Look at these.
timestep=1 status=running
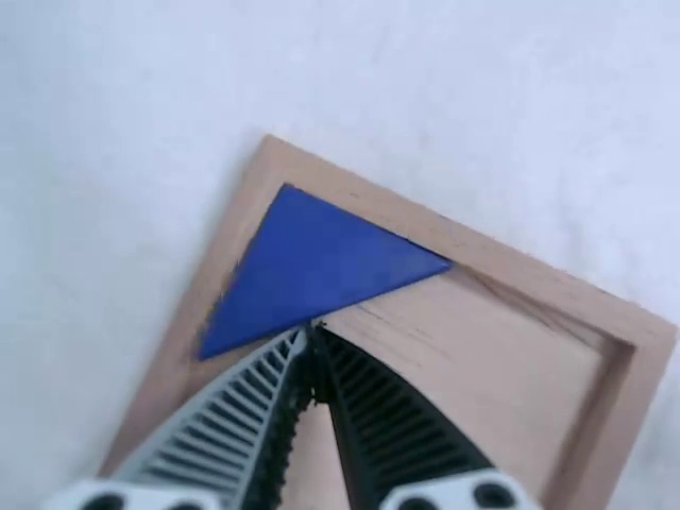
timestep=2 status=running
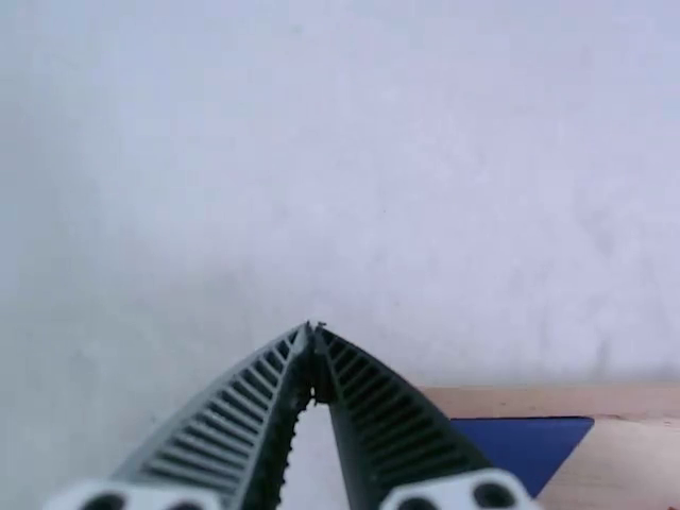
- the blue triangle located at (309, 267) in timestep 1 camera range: 12cm
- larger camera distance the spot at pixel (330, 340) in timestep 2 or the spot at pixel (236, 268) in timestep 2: the spot at pixel (236, 268) in timestep 2
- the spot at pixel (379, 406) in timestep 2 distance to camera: 10cm
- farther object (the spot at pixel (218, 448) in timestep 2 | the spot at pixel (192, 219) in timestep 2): the spot at pixel (192, 219) in timestep 2
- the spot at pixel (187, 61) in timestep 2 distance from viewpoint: 18cm
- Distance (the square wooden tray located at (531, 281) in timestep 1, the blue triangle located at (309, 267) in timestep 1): 6cm
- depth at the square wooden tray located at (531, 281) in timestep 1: 13cm
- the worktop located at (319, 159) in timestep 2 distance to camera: 18cm
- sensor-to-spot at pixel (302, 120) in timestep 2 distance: 18cm
